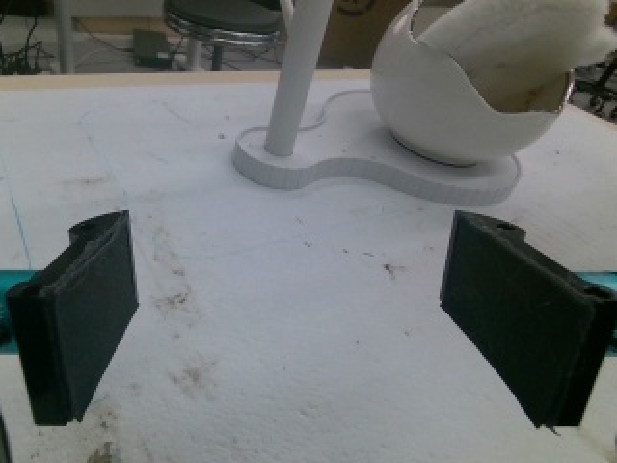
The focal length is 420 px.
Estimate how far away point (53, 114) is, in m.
0.298
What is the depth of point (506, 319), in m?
0.084
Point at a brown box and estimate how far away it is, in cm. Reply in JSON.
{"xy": [359, 22], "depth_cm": 232.2}
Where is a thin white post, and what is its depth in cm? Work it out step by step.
Pixel: (301, 33)
Endpoints: (282, 72), (312, 80)
Apparent size = √((312 - 282)² + (80 - 72)²) = 31 px
Real size ≈ 1.9 cm
Distance = focal length · real size / apparent size = 420 · 1.9 / 31 = 25.7 cm
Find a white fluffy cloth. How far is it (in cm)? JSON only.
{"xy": [517, 41], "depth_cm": 25.1}
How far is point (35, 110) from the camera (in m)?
0.296
